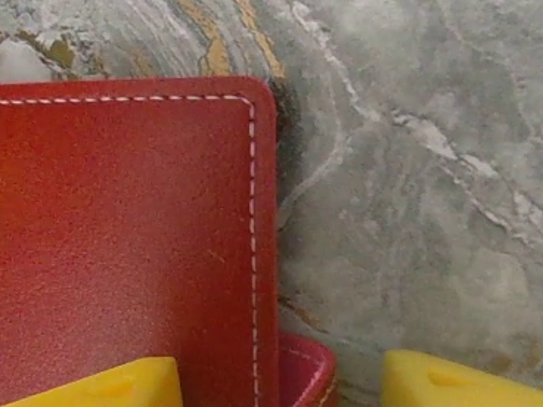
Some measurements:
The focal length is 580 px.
- sideways move to the red card holder seen at <86, 233>: 3.3 cm to the left
- gripper advance to level with the red card holder seen at <86, 233>: 1.4 cm
- vertical end effector jog to the red card holder seen at <86, 233> in wrist frame: 2.0 cm up
